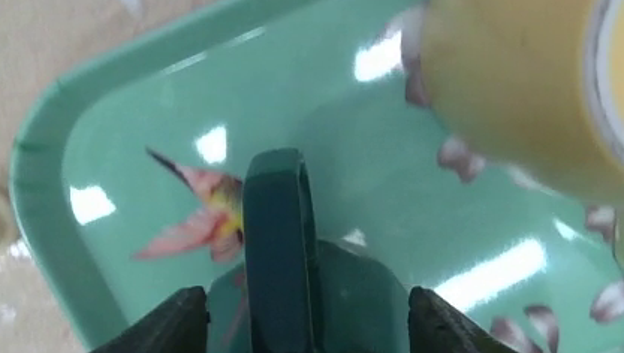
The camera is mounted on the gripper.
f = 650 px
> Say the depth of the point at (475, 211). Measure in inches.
8.9
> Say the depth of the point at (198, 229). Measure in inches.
8.9
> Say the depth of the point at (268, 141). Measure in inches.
8.7
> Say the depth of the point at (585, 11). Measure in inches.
4.5
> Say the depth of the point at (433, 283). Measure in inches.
9.1
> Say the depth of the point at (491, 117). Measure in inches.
6.2
